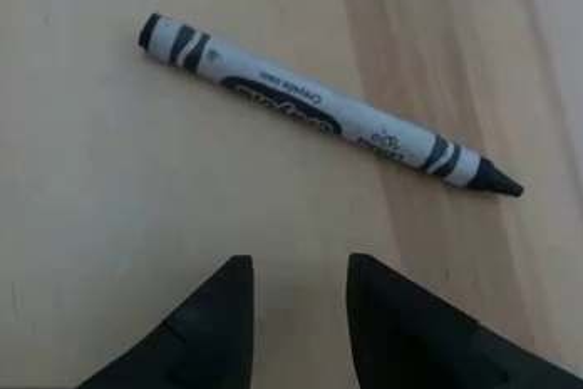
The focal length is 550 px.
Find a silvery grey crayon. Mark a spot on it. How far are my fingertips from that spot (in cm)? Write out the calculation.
Where the fingertips would meet: pixel (298, 276), depth ≈ 10.9 cm
Silvery grey crayon: pixel (185, 47), depth ≈ 11.4 cm
Ahead = object depth − fingertip depth = 11.4 − 10.9 = 0.5 cm
Right of the fingertips ≈ -2.3 cm
Down from the fingertips ≈ -4.7 cm
Distance = √(ahead² + right² + down²) = √(0.5² + (-2.3)² + (-4.7)²) = 5.3 cm
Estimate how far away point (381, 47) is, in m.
0.127
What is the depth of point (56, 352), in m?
0.103
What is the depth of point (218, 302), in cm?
8.1
